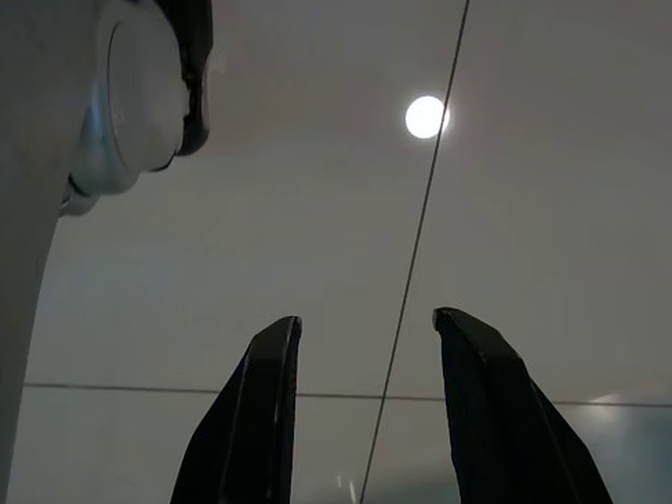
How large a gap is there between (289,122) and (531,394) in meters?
0.53

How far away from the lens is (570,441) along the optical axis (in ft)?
0.25

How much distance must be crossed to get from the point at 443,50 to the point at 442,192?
0.495ft

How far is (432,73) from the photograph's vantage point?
0.57 meters

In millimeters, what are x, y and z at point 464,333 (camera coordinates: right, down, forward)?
(21, 13, 94)

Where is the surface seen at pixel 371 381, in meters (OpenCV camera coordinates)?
(0.046, 0.170, 0.736)

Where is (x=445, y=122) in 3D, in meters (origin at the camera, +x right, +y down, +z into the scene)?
(0.114, -0.136, 0.586)

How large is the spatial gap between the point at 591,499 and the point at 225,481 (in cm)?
4.5

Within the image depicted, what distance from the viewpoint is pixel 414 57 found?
56.2 centimetres

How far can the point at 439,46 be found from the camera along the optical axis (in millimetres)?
560

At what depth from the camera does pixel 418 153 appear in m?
0.61

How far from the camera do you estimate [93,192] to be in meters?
0.23

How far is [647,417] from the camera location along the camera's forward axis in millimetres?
867

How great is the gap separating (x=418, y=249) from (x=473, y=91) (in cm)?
18.7

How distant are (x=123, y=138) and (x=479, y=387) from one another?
0.18 m

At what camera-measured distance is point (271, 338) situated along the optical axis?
3.70 inches

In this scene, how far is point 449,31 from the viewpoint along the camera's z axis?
553mm
